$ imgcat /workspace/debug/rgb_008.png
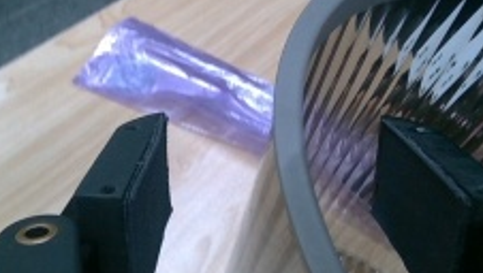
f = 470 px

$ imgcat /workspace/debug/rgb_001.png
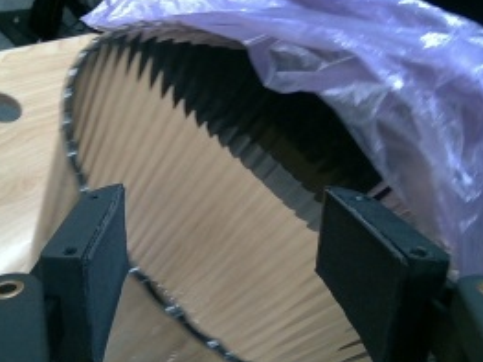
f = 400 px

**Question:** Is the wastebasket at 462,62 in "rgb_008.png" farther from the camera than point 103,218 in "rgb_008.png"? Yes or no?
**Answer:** Yes

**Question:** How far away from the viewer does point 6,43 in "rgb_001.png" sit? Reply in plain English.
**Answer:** Seen from the camera, point 6,43 in "rgb_001.png" lies at a depth of 145.6 cm.

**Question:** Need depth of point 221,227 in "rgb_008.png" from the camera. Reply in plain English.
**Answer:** The scene depth at point 221,227 in "rgb_008.png" is 37.5 cm.

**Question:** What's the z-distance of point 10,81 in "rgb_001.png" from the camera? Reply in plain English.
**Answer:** Measured from the camera, point 10,81 in "rgb_001.png" is 46.2 cm away.

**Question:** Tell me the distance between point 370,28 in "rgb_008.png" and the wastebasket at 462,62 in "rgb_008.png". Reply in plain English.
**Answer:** The vector from point 370,28 in "rgb_008.png" to the wastebasket at 462,62 in "rgb_008.png" has a length of 5.8 cm.

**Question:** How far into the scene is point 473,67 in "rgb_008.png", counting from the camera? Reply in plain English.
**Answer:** The range from the camera to point 473,67 in "rgb_008.png" is 21.6 cm.

